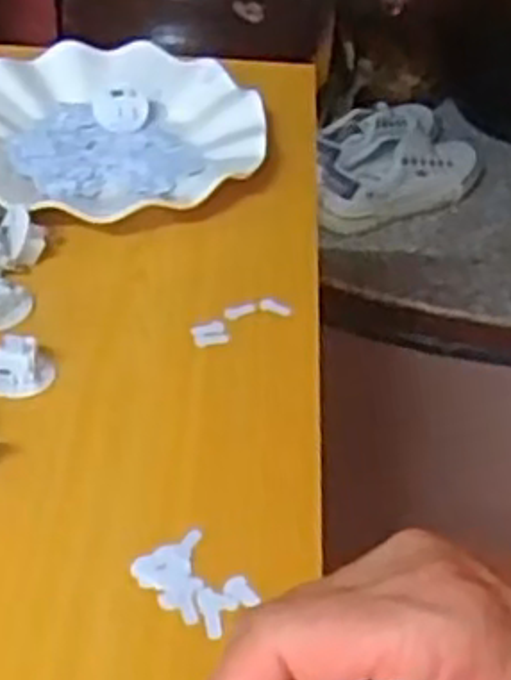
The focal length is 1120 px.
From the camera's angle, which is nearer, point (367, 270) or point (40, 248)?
point (40, 248)

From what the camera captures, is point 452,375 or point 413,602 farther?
point 452,375

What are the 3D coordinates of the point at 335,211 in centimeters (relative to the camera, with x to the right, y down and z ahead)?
(9.5, -15.3, 131.8)

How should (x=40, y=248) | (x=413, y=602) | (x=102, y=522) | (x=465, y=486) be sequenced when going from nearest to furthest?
(x=413, y=602), (x=102, y=522), (x=40, y=248), (x=465, y=486)

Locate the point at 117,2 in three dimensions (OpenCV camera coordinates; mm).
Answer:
(-157, -385, 1270)

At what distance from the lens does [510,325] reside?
1253 millimetres

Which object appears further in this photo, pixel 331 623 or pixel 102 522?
pixel 102 522

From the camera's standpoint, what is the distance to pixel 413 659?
0.895 feet

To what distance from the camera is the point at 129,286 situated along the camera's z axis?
588 millimetres

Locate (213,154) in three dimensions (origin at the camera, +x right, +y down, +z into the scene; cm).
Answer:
(-2.4, -10.8, 64.7)

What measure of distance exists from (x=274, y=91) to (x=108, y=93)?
114 millimetres

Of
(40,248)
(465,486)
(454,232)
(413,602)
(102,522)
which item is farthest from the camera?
(454,232)

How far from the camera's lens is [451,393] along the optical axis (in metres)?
1.287

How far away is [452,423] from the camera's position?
4.170ft

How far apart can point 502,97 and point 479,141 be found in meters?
0.070

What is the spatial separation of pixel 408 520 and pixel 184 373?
726mm

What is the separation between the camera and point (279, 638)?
0.915 feet

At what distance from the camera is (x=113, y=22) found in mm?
1294

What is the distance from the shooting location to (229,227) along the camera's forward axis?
625 millimetres

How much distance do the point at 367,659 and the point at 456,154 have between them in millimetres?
1206

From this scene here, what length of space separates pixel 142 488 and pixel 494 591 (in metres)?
0.247

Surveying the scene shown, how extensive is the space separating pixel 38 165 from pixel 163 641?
12.51 inches

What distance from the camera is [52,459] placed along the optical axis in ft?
1.638
